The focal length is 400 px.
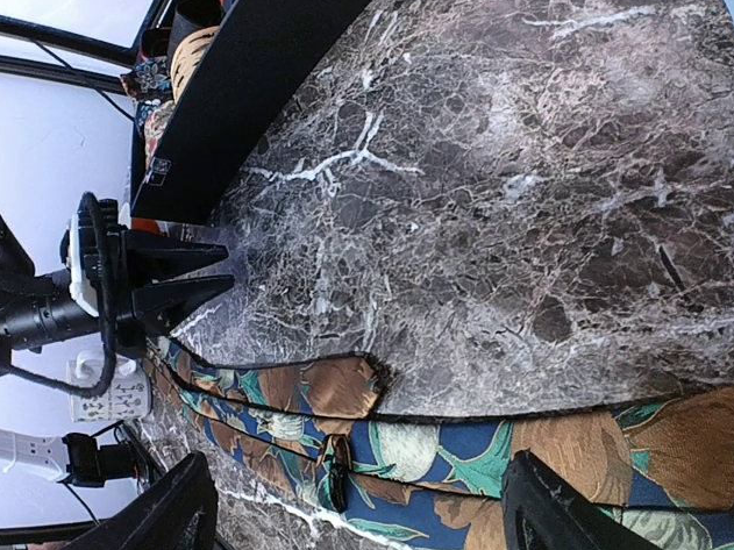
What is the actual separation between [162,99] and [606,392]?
389 millimetres

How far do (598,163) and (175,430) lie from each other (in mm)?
490

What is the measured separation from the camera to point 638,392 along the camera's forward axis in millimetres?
112

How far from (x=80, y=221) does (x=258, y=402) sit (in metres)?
0.17

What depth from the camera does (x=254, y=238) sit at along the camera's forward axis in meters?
0.29

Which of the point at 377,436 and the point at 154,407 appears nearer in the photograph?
the point at 377,436

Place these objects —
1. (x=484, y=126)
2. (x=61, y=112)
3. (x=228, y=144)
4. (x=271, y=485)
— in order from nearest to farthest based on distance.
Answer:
(x=484, y=126), (x=271, y=485), (x=228, y=144), (x=61, y=112)

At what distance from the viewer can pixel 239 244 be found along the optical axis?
312 mm

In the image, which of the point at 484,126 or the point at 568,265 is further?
the point at 484,126

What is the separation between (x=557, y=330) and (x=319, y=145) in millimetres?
180

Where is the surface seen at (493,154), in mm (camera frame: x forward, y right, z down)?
(159, 54, -51)

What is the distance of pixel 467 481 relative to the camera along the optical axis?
151 mm

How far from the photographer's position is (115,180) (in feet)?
2.44

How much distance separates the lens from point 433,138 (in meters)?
0.18

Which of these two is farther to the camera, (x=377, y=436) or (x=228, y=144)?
(x=228, y=144)

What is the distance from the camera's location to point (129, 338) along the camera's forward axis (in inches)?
10.03

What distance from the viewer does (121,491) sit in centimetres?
68.6

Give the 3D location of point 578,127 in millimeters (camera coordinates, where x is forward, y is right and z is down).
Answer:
(132, 82, -57)

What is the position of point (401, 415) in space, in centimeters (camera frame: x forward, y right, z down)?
(18.5, 1.7, 6.8)

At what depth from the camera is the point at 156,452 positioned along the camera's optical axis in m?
0.48

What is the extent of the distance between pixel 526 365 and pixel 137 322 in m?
0.25

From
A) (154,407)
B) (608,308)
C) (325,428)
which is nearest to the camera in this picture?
(608,308)
